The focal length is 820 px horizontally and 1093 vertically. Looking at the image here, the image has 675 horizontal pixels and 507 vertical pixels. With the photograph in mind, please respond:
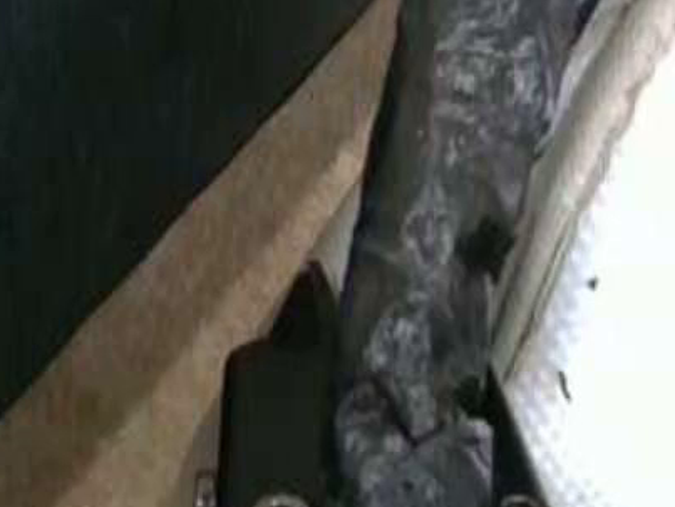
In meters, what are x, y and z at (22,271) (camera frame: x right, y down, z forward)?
(-0.074, 0.003, 0.189)

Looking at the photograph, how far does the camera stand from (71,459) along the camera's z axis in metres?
0.387

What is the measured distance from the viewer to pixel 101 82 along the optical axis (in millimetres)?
179

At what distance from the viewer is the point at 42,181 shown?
177mm

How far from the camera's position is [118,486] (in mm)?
389

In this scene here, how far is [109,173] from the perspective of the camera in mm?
202

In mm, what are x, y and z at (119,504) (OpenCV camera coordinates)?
(-106, 91, 385)

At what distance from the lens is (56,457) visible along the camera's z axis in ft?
1.263

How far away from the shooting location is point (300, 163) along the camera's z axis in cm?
52.5

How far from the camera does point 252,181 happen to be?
505 millimetres

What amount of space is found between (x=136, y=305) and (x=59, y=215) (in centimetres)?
25.2

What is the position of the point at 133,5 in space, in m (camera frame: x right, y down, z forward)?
(-0.044, -0.040, 0.175)

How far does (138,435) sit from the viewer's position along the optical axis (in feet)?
1.325
